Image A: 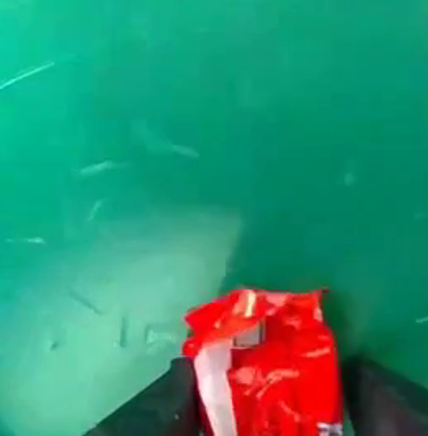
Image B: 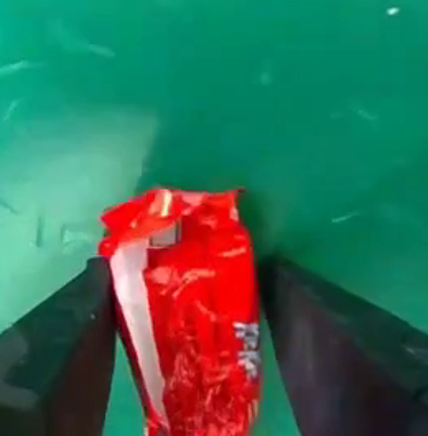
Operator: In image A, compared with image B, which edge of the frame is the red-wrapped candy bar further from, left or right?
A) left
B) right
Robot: A
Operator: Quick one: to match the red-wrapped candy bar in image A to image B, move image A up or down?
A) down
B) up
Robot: B
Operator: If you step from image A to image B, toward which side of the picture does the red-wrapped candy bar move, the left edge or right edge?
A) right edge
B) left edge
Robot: B
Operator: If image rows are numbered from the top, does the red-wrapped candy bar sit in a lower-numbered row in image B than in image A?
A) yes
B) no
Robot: A
